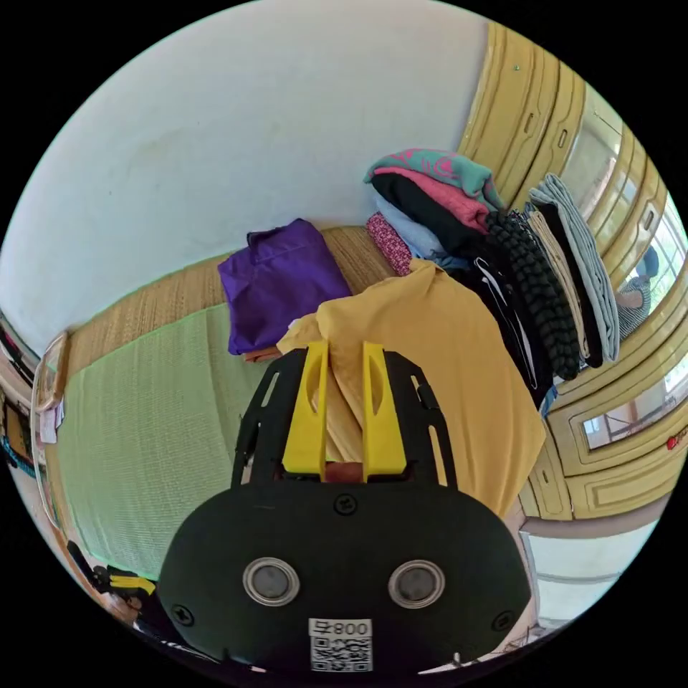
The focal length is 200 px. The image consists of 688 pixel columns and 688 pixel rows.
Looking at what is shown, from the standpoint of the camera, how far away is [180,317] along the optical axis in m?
0.539

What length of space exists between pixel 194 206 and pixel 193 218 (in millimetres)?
50

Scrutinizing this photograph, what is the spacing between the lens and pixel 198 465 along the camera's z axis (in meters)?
0.352

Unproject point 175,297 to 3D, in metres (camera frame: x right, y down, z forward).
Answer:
(-0.639, -0.197, 0.572)

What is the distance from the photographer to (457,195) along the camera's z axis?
1.465ft

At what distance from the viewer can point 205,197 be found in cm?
50.5

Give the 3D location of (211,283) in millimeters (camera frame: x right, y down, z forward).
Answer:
(-489, -243, 609)

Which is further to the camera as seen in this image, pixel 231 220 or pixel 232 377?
pixel 231 220

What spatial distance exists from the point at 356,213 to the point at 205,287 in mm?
722

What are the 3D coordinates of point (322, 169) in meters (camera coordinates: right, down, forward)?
(-0.097, -0.709, 0.596)

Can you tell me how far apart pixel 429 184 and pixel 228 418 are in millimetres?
903

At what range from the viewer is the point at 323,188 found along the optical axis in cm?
67.6

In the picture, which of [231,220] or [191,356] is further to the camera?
[231,220]

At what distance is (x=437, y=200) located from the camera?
506 millimetres

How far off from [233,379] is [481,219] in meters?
0.837

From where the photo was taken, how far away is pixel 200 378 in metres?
0.467

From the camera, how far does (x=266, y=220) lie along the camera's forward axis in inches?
28.11

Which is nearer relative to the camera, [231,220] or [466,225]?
[466,225]

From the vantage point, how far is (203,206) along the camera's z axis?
532 millimetres

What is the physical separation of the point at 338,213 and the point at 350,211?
0.055 m

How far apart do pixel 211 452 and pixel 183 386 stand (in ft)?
0.670
